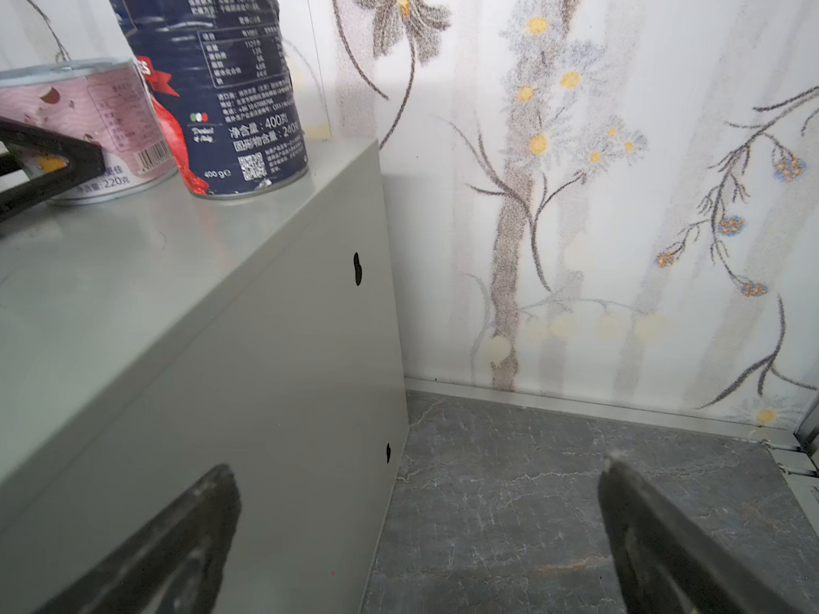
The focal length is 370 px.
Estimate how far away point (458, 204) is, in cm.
43.4
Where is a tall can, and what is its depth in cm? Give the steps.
Location: (197, 18)
Opposite edges: (150, 89), (281, 42)
Apparent size = sqrt((281 - 150)^2 + (89 - 42)^2) = 139 px
True size ≈ 6.7 cm
Depth = focal length * true size / apparent size = 370 * 6.7 / 139 = 17.8 cm
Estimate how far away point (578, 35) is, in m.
0.329
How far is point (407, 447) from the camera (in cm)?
46.4
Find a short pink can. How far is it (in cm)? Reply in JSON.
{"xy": [85, 99], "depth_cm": 18.9}
